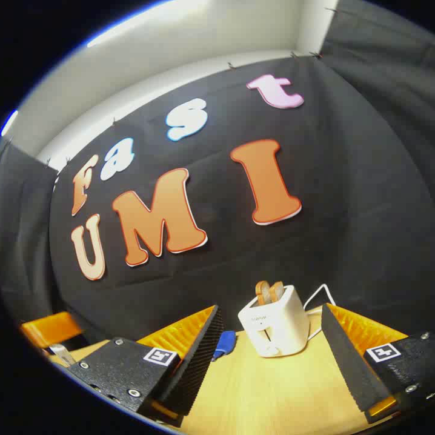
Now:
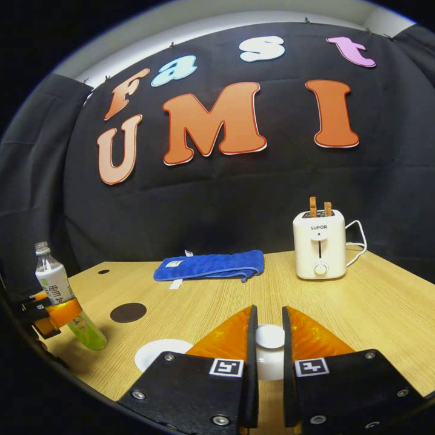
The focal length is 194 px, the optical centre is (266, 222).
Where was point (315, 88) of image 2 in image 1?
[241, 158]
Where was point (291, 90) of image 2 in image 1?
[219, 166]
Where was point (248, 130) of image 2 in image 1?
[187, 226]
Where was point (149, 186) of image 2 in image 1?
[123, 282]
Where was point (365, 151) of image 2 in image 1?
[312, 211]
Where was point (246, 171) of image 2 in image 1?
[197, 262]
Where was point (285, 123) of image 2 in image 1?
[221, 207]
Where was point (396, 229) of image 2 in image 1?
[369, 282]
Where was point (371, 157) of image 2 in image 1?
[322, 213]
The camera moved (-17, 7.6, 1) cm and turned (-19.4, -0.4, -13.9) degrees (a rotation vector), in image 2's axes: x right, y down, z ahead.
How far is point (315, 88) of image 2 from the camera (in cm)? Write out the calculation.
Match in image 1: (241, 158)
Lens distortion: too large to triangulate
Depth by eye ~ 52.7 cm
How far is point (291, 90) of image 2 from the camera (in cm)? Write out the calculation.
Match in image 1: (219, 166)
Lens distortion: too large to triangulate
Depth by eye ~ 53.9 cm
